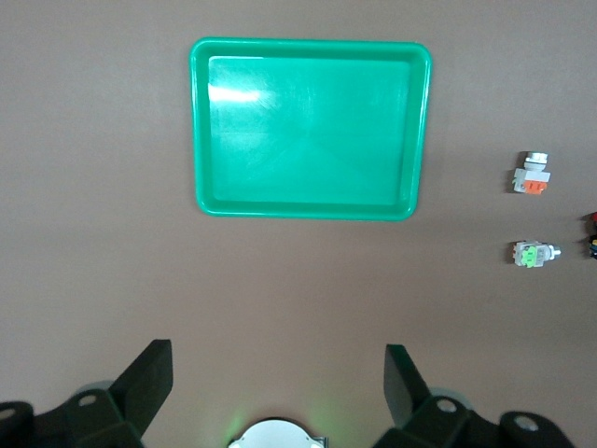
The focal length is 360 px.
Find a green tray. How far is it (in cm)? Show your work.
Pixel: (310, 126)
Opposite edges: (193, 126), (423, 132)
Span in the image = sqrt((423 - 193)^2 + (132 - 126)^2) = 230 px
Physical span ≈ 33.5 cm
Distance = focal length * physical span / span in the image = 360 * 33.5 / 230 = 52.4 cm
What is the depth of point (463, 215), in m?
0.58
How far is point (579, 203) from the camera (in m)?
0.58
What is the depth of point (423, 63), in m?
0.50
